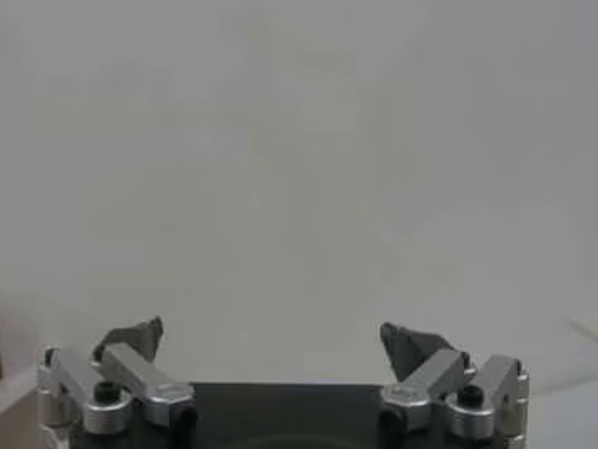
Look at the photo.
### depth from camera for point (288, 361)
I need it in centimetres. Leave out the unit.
71.8

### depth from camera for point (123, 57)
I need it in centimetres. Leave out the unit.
69.6

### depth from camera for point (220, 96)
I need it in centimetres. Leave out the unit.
69.3

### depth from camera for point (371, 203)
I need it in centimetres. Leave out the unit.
69.4

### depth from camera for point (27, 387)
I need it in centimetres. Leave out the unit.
65.6

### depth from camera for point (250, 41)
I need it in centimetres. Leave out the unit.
68.4

